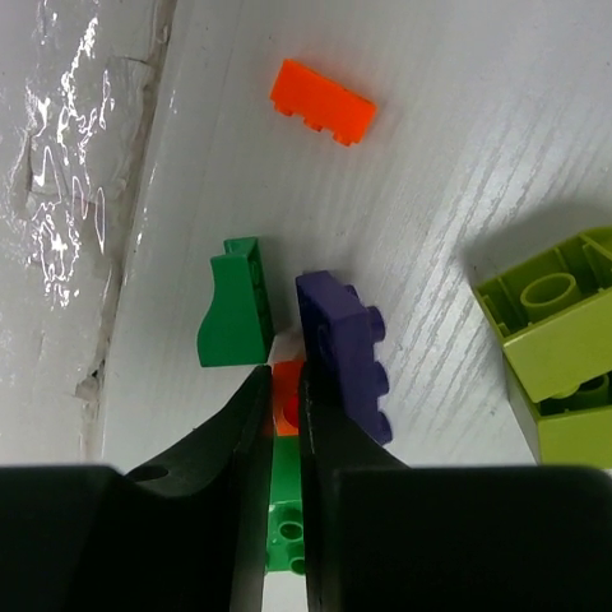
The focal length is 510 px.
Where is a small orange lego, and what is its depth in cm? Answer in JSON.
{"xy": [307, 94], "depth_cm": 11.7}
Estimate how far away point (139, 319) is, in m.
0.15
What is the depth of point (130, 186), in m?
0.13
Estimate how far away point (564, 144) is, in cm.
12.1
